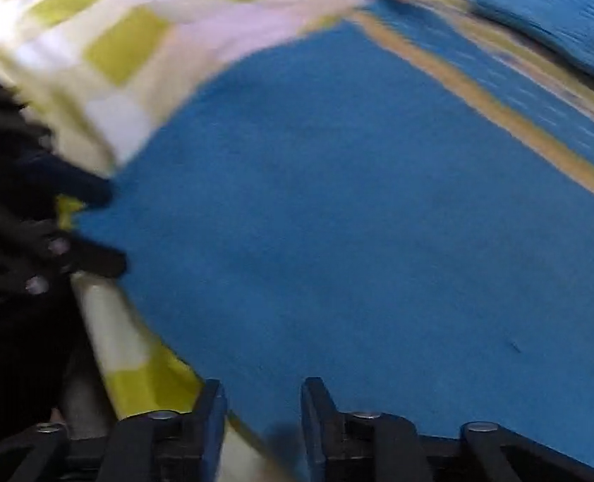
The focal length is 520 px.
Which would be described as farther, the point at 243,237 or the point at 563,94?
the point at 563,94

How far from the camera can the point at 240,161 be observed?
255 millimetres

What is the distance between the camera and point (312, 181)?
0.243 metres

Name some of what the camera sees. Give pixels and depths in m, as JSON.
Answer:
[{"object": "sweater", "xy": [439, 237], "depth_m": 0.221}]

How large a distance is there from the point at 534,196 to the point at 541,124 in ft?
0.198

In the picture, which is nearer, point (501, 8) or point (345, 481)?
point (345, 481)

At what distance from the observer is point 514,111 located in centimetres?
27.3

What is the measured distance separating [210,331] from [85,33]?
0.866 feet

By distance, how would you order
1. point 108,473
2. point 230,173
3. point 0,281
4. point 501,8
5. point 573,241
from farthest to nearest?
point 501,8 → point 230,173 → point 573,241 → point 0,281 → point 108,473

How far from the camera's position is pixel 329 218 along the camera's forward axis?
0.231m

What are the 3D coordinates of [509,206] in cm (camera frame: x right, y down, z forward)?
(9.9, -1.6, 23.1)

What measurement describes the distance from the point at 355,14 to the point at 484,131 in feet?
0.416

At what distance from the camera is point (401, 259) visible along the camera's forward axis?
0.216 meters

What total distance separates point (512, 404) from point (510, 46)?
23.5 centimetres

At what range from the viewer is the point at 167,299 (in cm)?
22.7

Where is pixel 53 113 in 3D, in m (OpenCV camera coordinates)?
(-0.159, -0.086, 0.314)

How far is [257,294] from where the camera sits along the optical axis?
0.217 m

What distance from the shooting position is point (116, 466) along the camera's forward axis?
0.071 meters
